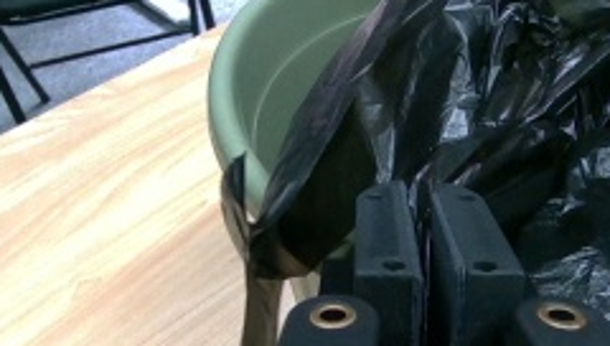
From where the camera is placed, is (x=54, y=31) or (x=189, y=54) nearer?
(x=189, y=54)

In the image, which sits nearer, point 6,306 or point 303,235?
point 303,235

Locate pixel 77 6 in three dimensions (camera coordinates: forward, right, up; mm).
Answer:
(1089, -415, 305)

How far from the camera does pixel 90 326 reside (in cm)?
35.6

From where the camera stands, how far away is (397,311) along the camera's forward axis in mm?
77

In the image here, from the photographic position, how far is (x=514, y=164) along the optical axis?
0.150 meters

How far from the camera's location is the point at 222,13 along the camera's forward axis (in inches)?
73.22

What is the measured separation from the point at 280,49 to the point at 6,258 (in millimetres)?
275

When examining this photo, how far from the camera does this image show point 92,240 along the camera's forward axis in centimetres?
40.7

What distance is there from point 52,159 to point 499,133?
1.350 feet

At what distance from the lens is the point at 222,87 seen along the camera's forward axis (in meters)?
0.189

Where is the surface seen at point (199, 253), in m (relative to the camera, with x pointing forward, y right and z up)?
(0.391, -0.072, -0.056)

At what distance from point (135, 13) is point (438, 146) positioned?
1.850 metres

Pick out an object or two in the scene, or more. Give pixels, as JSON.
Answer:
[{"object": "film", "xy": [334, 199]}]

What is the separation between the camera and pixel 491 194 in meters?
0.146

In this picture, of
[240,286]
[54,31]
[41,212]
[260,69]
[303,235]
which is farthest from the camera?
[54,31]

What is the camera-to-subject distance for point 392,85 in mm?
161
